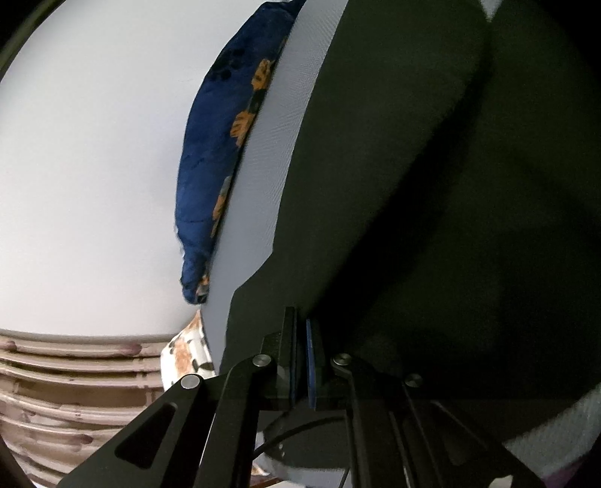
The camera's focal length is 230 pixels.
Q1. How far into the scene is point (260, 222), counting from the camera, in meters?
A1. Depth: 0.332 meters.

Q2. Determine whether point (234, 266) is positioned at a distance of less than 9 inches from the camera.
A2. no

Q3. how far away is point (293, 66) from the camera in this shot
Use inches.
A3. Roughly 9.9 inches from the viewpoint.

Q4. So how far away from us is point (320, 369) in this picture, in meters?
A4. Its depth is about 0.075 meters.

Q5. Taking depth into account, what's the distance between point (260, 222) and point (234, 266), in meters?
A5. Around 0.146 meters, point to point.

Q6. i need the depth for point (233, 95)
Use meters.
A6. It's roughly 0.315 meters from the lens.

